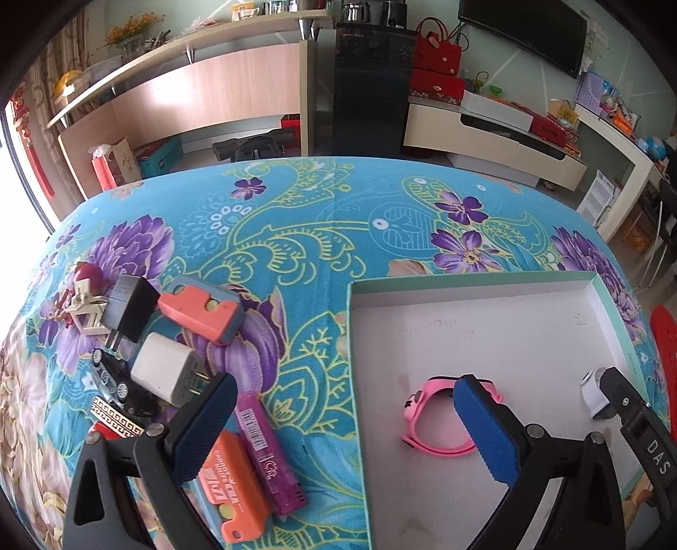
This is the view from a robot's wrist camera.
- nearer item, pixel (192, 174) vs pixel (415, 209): pixel (415, 209)
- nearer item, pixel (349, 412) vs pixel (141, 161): pixel (349, 412)
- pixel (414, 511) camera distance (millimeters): 111
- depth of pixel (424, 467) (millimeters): 128
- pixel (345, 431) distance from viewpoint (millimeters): 144
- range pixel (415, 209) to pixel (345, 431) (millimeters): 223
